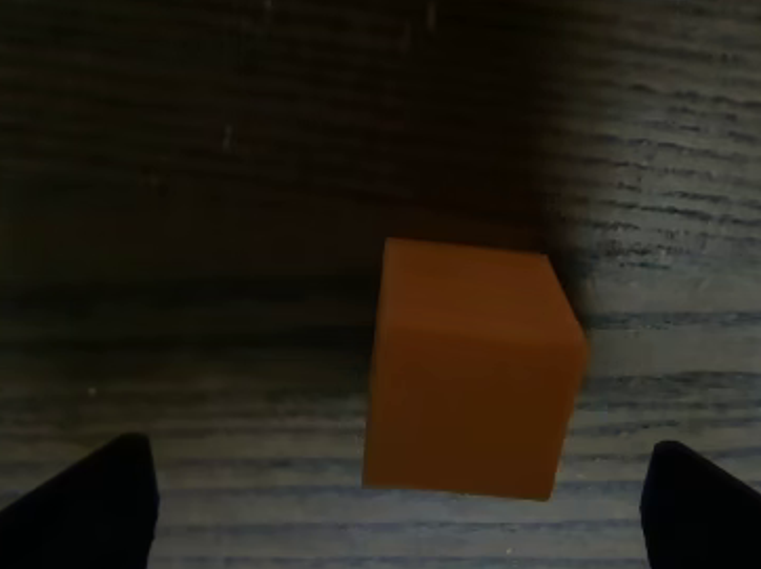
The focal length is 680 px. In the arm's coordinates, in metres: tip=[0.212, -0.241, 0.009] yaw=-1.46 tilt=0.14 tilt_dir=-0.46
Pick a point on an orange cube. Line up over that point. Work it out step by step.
Orange cube: at (474, 366)
Going straight down, the gripper lands at: (392, 482)
Offset right in the image ~ 0.010 m
Offset up in the image ~ 0.022 m
Image right, in the arm's axes = (cos(yaw), sin(yaw)) = (cos(-1.46), sin(-1.46)) = (0.111, -0.994)
Image up, in the arm's axes = (-sin(yaw), cos(yaw)) = (0.994, 0.111)
Move = offset right * image right + offset up * image up = 0.010 * (0.111, -0.994) + 0.022 * (0.994, 0.111) = (0.023, -0.007) m
Target = tip + move = (0.212, -0.241) + (0.023, -0.007) = (0.235, -0.248) m
Length of the move = sqrt(0.023**2 + (-0.007)**2) = 0.024 m
Lined up before moving (within 0.02 m)? 0.024 >= 0.02, so no
